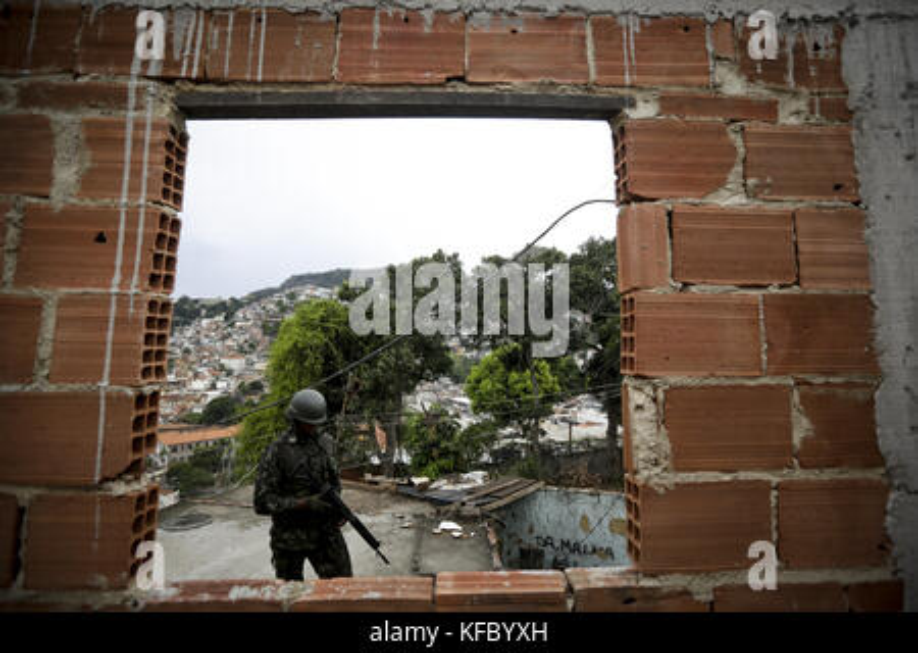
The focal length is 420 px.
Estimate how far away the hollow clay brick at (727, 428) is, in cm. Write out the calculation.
Edge pixels: (664, 428), (792, 428)
True size ~ 39.9 cm
Size in the image = 792 - 664 = 128 px
Depth = focal length * true size / size in the image = 420 * 39.9 / 128 = 130.9 cm
